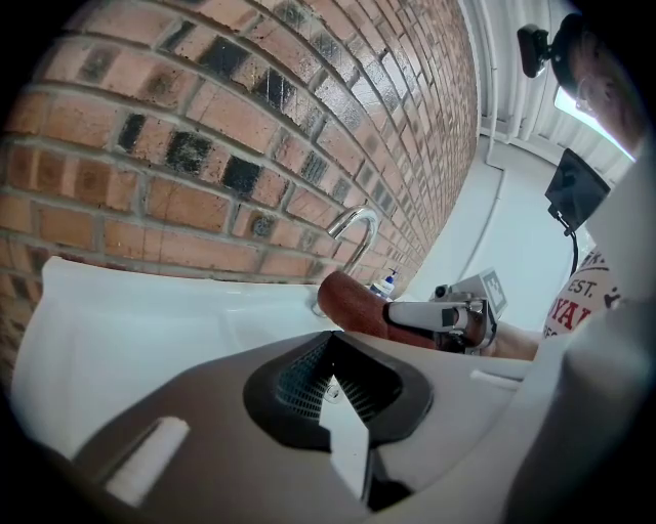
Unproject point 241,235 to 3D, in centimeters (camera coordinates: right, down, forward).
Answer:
(-13.3, -3.8, 21.6)

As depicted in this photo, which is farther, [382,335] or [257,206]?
[257,206]

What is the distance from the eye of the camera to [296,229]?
0.28 meters

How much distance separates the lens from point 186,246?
6.57 inches

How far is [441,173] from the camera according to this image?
0.61 metres

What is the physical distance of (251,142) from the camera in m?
0.16

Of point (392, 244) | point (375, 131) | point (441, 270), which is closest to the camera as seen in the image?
point (375, 131)

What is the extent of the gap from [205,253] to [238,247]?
0.05 metres

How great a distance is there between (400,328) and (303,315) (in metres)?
0.24

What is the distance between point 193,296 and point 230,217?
135 millimetres

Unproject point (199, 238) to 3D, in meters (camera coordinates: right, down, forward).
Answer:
(-0.178, -0.030, 0.176)

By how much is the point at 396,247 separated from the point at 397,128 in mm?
475

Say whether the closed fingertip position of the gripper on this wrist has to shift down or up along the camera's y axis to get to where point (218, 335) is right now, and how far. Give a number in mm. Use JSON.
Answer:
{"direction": "down", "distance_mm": 61}

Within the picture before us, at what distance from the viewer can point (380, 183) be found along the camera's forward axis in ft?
1.19

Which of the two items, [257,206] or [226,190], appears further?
[257,206]

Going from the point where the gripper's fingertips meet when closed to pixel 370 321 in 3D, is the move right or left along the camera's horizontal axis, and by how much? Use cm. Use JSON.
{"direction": "right", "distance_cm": 3.4}

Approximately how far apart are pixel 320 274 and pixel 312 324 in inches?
5.05

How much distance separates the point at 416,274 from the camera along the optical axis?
1.33 metres

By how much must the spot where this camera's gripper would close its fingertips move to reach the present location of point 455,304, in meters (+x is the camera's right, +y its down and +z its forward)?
(0.135, -0.003, 0.033)

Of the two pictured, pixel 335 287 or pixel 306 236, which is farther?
pixel 306 236

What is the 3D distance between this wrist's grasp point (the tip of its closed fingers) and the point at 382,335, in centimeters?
6.1

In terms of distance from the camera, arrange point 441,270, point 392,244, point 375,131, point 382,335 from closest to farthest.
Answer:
point 382,335 < point 375,131 < point 392,244 < point 441,270

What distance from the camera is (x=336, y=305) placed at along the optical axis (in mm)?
159

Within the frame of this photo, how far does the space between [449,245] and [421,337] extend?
1467 millimetres

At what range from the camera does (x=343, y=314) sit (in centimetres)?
15.6

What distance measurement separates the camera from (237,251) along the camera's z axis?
224 millimetres

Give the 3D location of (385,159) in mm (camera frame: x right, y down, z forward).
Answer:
(138, -247, 324)
